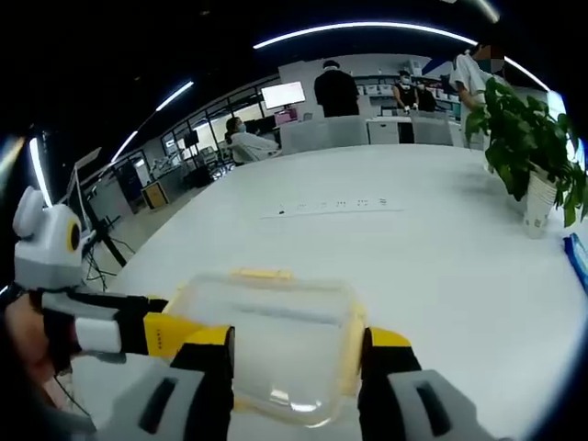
What's the camera-distance offset of the surface at x=194, y=175 beyond the surface at x=398, y=351 (m)?
Answer:
~4.262 meters.
What's the z-distance of the surface at x=245, y=112 from the camera (m)?
Answer:
~4.362 meters.
Which is farther out, the surface at x=431, y=245 or the surface at x=362, y=176?
Answer:
The surface at x=362, y=176.
In this picture, how far from the camera is the surface at x=180, y=250 (m)?
Answer:
~0.408 meters.
What depth would a depth sensor at the camera report for the surface at x=408, y=93 (m)?
Answer:
~2.320 meters.
